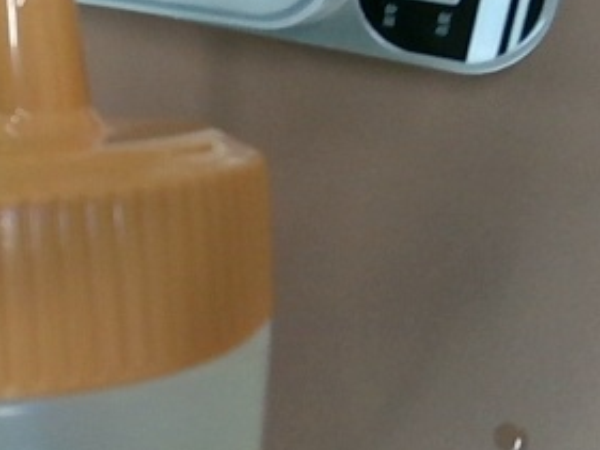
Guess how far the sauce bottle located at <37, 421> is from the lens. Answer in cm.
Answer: That's 7.1 cm.
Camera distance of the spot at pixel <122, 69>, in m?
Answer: Looks like 0.294 m.
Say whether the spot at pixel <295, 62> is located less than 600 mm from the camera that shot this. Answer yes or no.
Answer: yes
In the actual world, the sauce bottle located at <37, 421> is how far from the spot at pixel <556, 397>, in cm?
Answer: Best guess: 23.3 cm.
